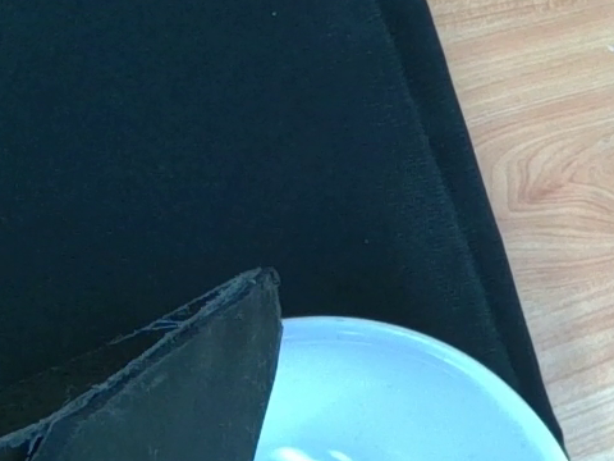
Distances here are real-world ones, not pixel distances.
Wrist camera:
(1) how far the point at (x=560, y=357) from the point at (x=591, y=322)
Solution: I'd say 1.5 cm.
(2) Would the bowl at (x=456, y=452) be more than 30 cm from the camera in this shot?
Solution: no
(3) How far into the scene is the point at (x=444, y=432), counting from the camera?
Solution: About 18.1 cm from the camera.
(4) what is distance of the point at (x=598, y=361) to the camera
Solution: It's 24.0 cm away.
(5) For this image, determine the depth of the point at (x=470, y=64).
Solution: It's roughly 24.9 cm from the lens.
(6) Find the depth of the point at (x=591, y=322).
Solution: The depth is 24.2 cm.
